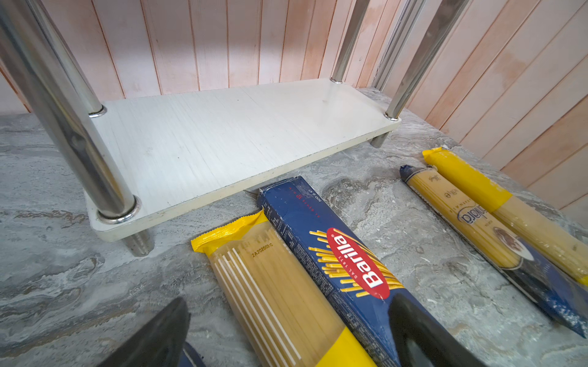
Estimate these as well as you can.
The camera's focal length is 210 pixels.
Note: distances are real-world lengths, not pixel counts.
Point 357,231 lies at a distance from point 86,27 of about 20.2 inches.
The depth of point 376,133 is 14.9 inches.
Between point 134,54 and point 86,27, the more distant from the lens is point 134,54.
The z-distance from the camera to point 499,266 is 11.6 inches.
The distance from point 390,213 to point 499,266 is 6.2 inches.
Looking through the camera, point 357,231 is about 11.7 inches away.
From the camera's viewpoint, the farther of point 445,179 and point 390,213 is point 445,179.
